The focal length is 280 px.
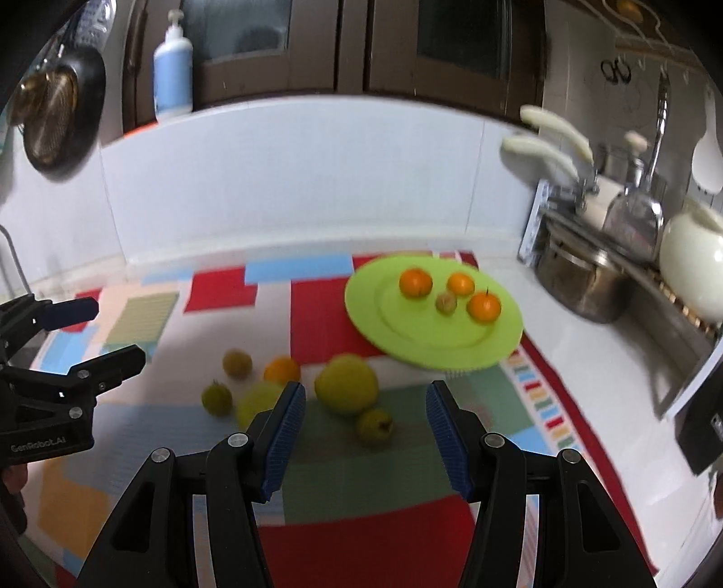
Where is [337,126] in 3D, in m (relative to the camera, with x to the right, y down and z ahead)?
(-0.037, -0.240, 0.306)

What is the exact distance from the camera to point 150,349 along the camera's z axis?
10.14 inches

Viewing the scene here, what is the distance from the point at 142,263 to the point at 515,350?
55.0 centimetres

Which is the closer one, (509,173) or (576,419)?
(576,419)

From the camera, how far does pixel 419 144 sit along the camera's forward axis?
0.34m

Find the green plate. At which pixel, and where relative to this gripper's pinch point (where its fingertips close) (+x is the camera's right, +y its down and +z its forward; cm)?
(433, 337), offset (7.3, -0.8, 16.9)

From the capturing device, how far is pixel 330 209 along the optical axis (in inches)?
14.97

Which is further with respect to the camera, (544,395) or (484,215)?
(484,215)

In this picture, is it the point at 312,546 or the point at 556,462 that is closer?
the point at 556,462

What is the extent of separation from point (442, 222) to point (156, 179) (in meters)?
0.45

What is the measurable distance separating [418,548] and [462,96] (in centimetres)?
57.9

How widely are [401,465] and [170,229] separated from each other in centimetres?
42.9

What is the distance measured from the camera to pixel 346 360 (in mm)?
217

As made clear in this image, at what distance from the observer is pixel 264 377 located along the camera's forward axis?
0.744 ft

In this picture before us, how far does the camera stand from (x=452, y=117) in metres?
0.32

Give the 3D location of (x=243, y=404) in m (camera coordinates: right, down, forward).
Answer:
(-0.088, 0.067, 0.180)

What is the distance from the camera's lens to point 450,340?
0.29m

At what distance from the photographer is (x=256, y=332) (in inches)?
11.63

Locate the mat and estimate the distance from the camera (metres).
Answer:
[361,457], 0.194 metres
